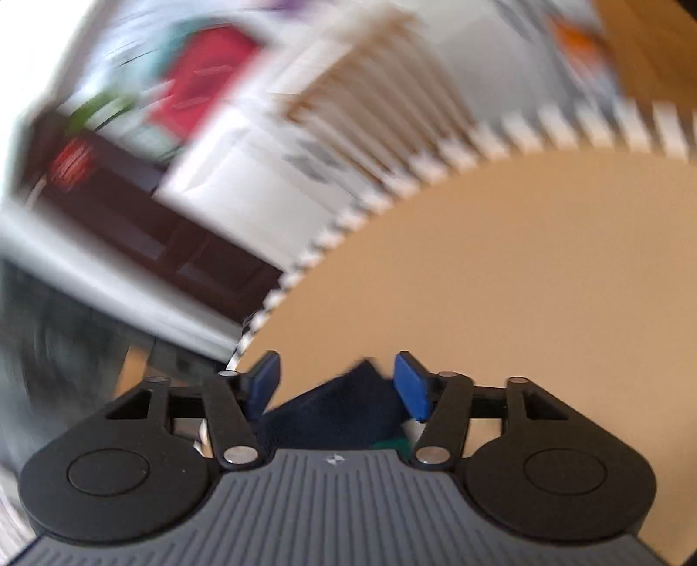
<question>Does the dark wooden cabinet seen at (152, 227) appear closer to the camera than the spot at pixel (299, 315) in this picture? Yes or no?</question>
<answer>no</answer>
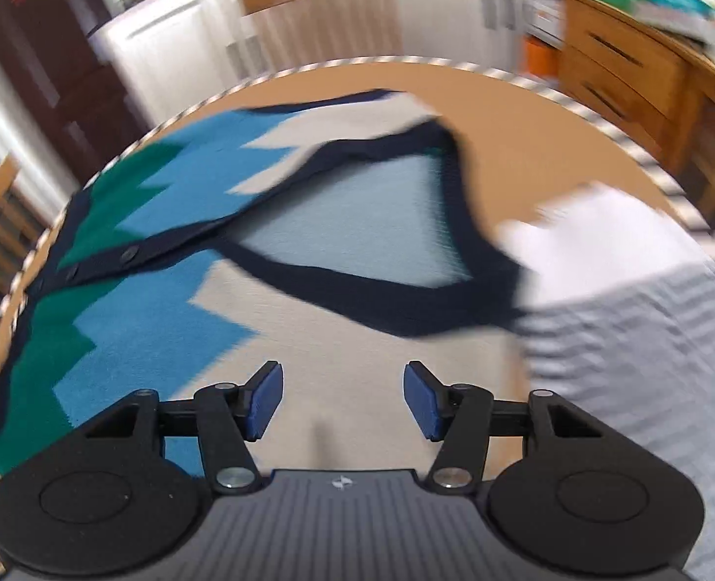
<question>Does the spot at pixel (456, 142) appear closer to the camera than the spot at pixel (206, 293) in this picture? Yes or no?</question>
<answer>no</answer>
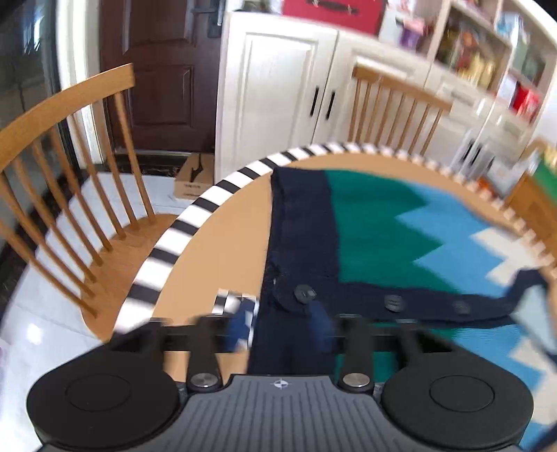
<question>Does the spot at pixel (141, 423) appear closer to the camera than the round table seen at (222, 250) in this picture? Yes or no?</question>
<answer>yes</answer>
